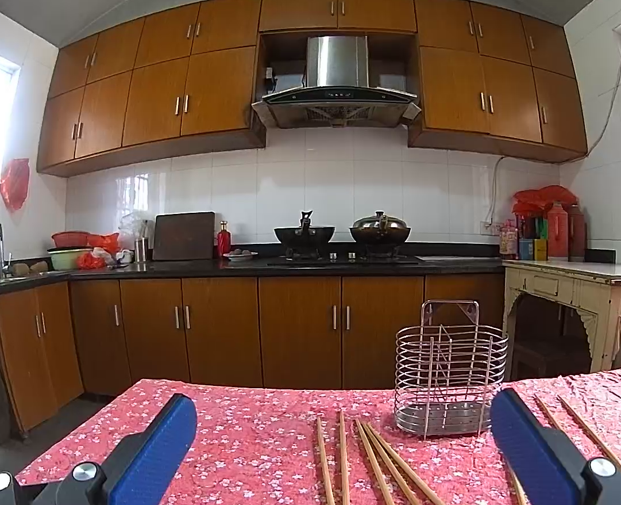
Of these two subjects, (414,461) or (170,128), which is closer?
(414,461)

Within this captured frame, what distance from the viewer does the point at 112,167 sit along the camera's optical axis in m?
2.273

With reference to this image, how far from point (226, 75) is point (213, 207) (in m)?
0.844

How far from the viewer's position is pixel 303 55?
211.2cm

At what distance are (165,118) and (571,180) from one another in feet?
8.623

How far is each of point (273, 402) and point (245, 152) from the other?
6.399 ft

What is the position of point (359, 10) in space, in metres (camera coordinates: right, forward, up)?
(0.249, 1.766, 1.471)

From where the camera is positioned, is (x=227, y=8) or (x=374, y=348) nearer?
(x=374, y=348)

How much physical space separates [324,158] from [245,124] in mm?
582

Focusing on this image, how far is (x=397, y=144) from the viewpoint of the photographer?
215.4cm

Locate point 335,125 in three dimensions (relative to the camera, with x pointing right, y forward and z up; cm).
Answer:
(13.9, 209.9, 79.2)

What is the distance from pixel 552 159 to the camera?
6.459 ft

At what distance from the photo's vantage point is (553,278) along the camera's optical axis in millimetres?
1061

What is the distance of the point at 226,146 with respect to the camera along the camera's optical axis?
2.137m

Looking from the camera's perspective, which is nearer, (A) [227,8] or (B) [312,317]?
(B) [312,317]

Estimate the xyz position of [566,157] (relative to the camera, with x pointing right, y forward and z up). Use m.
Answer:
(1.680, 1.864, 0.694)

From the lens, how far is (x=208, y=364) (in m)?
1.655

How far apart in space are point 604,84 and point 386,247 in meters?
1.749

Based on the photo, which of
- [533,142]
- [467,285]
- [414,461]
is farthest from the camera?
[533,142]

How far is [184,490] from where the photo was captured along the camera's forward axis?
29.4 cm

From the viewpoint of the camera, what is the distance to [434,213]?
84.40 inches

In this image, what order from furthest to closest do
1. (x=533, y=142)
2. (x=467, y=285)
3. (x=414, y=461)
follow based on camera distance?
(x=533, y=142)
(x=467, y=285)
(x=414, y=461)

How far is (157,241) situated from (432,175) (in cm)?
181.7
